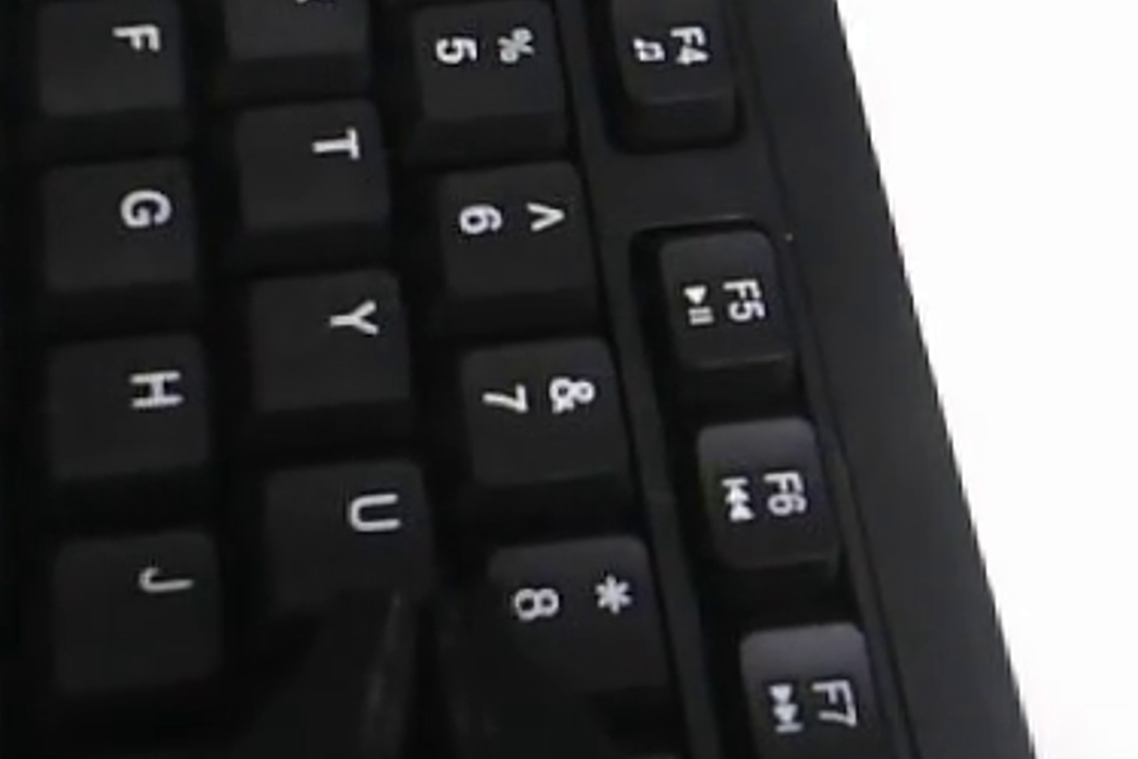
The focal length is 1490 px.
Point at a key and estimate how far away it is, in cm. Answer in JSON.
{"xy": [138, 596], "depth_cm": 13.0}
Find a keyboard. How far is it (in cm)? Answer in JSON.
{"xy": [116, 177], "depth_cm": 14.6}
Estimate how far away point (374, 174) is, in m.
0.146
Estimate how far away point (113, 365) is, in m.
0.138
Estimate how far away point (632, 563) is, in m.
0.132
